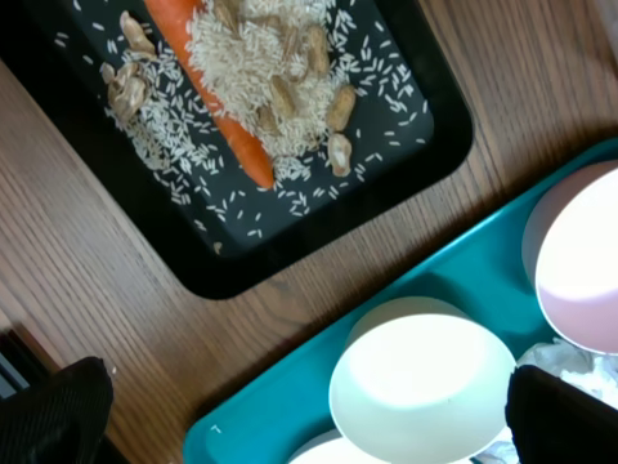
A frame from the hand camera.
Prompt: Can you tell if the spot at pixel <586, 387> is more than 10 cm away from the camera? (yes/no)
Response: Yes.

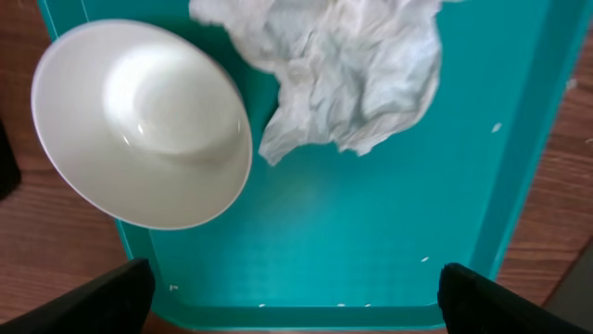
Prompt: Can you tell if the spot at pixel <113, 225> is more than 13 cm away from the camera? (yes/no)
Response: Yes.

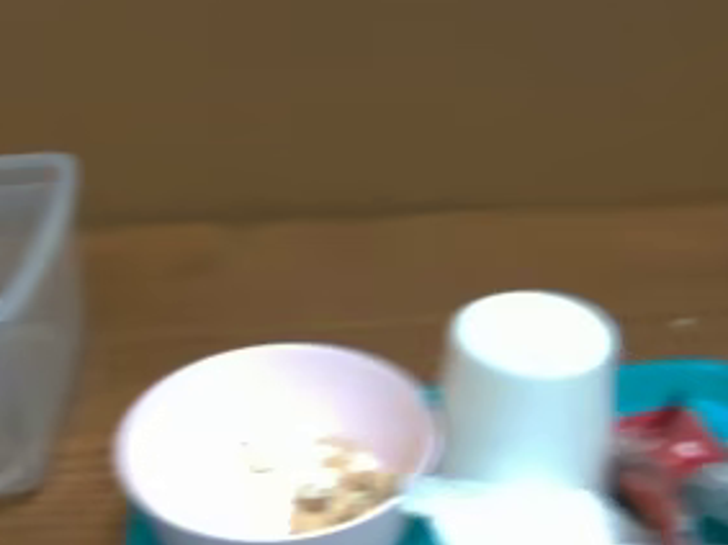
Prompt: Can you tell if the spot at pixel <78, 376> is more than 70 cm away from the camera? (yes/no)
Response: No.

